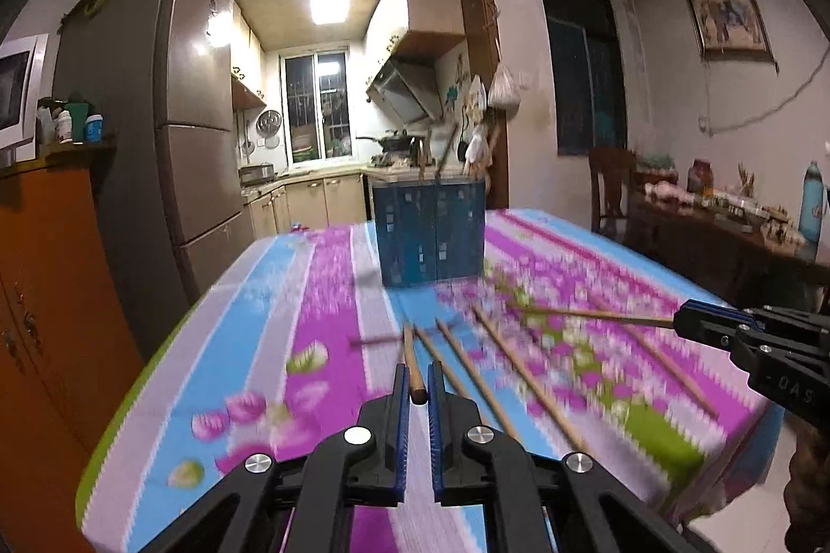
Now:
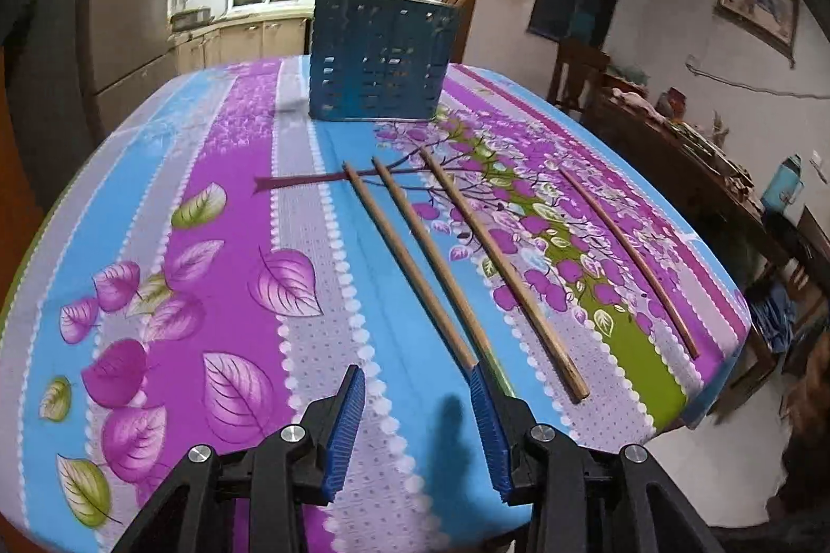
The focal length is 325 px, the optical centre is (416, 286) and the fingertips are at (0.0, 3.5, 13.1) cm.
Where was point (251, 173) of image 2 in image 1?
[344, 335]
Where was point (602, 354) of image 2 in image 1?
[617, 438]
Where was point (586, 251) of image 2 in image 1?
[607, 359]
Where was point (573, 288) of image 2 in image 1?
[594, 392]
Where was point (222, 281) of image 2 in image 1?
[331, 411]
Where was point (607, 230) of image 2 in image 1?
[628, 337]
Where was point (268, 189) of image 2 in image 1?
[359, 350]
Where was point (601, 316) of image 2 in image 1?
[618, 406]
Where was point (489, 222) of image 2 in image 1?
[525, 356]
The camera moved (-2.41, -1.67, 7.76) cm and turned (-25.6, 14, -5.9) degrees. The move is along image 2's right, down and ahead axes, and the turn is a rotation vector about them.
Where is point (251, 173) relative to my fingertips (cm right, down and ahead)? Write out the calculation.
In image 1: (344, 335)
Lens distortion: too large to triangulate
Depth by eye ≈ 22.1 cm
Right of the camera ≈ -13.0 cm
Down from the camera ≈ -8.9 cm
Offset = (right, down, depth) - fingertips = (-13.0, -8.9, 22.1) - (0.0, 3.5, 13.1) = (-13.0, -12.4, 9.0) cm
Between the fingers? no
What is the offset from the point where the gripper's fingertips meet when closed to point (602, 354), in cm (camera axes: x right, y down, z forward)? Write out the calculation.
In image 1: (617, 438)
Lens distortion: too large to triangulate
Depth by eye ≈ 16.6 cm
Right of the camera ≈ 11.0 cm
Down from the camera ≈ 4.0 cm
Offset = (right, down, depth) - fingertips = (11.0, 4.0, 16.6) - (0.0, 3.5, 13.1) = (11.0, 0.5, 3.5) cm
Between the fingers? no
